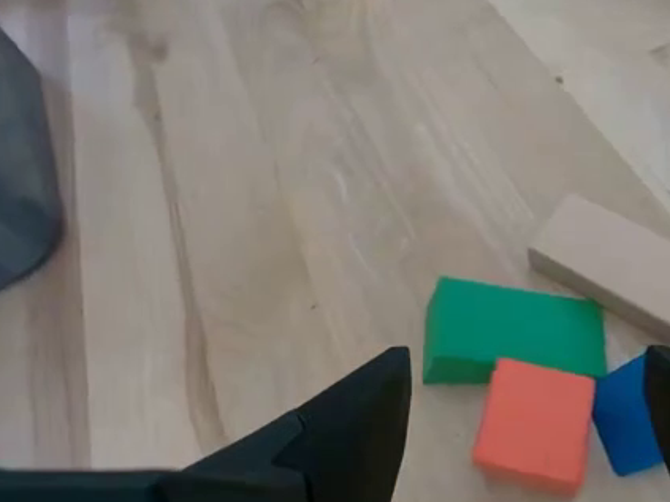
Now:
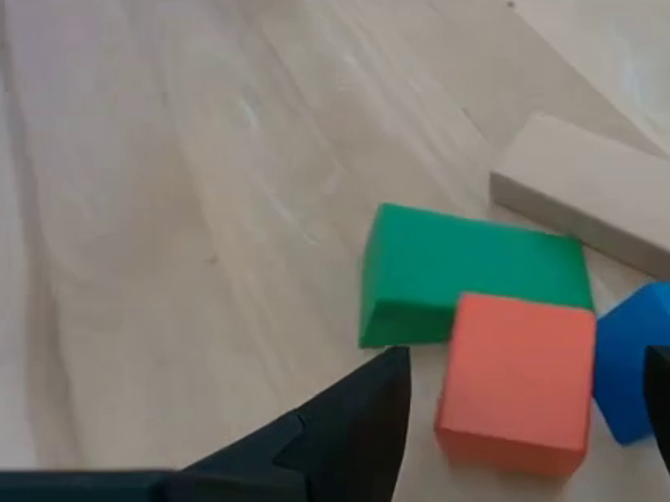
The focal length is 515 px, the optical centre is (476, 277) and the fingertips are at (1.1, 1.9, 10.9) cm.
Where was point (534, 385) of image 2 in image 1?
[545, 433]
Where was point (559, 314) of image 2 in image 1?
[568, 378]
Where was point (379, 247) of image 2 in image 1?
[437, 314]
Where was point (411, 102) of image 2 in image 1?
[470, 173]
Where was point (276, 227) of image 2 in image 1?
[362, 281]
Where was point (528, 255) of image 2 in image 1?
[555, 320]
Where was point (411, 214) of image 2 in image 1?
[463, 286]
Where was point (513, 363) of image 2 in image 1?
[531, 415]
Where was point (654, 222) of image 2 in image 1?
[659, 297]
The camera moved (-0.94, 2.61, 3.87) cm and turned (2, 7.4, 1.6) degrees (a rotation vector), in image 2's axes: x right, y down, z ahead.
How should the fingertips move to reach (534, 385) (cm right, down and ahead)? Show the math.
Match in image 1: (545, 433)
Lens distortion: small
With the camera's turn undone = (545, 433) rotated by (-2, -7.4, -1.6) degrees = (483, 450)
Disparity in y = 450 - 385 = 65 px
Pixels from centre = 450 - 277 = 173 px
Depth = (focal length * move down - pixels from centre * move ahead) / disparity = (515 * 2.61 - 173 * 3.87) / 65 = (1344.15 - 669.51) / 65 = 674.64 / 65 = 10.4 cm
Right of the camera = (x - centre x) * depth / focal length = (534 - 476) * 10.4 / 515 = 1.2 cm
Down from the camera = (y - centre y) * depth / focal length = (385 - 277) * 10.4 / 515 = 2.2 cm
Offset = (right, down, depth) - fingertips = (1.2, 2.2, 10.4) - (1.1, 1.9, 10.9) = (0.1, 0.3, -0.5) cm
If I closed now, would that point be between the fingertips? yes
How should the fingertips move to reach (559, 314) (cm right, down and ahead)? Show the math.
Match in image 1: (568, 378)
Lens distortion: small
With the camera's turn undone = (568, 378) rotated by (-2, -7.4, -1.6) degrees = (504, 393)
Disparity in y = 393 - 314 = 79 px
Pixels from centre = 393 - 277 = 116 px
Depth = (focal length * move down - pixels from centre * move ahead) / disparity = (515 * 2.61 - 116 * 3.87) / 79 = (1344.15 - 448.92) / 79 = 895.23 / 79 = 11.3 cm
Right of the camera = (x - centre x) * depth / focal length = (559 - 476) * 11.3 / 515 = 1.8 cm
Down from the camera = (y - centre y) * depth / focal length = (314 - 277) * 11.3 / 515 = 0.8 cm
Offset = (right, down, depth) - fingertips = (1.8, 0.8, 11.3) - (1.1, 1.9, 10.9) = (0.7, -1.1, 0.4) cm
If I closed now, would that point be between the fingertips? maybe
